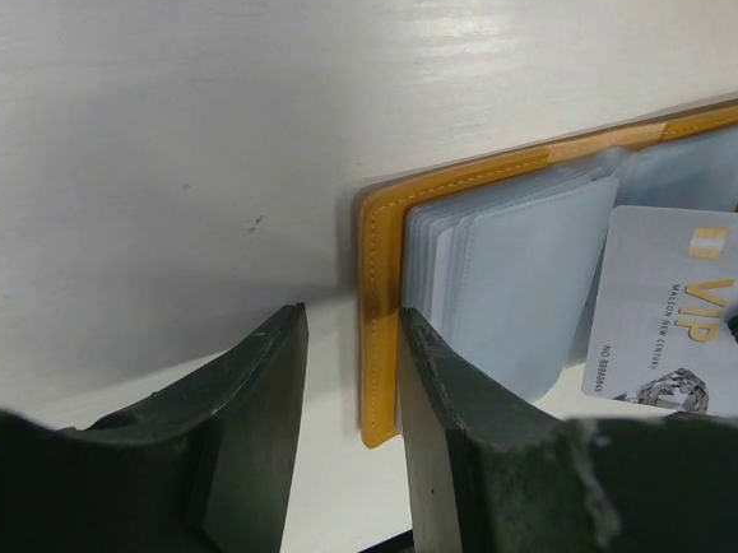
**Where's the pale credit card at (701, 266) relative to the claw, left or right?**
Easy: right.

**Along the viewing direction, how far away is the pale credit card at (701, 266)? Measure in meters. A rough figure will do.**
Approximately 0.17 meters.

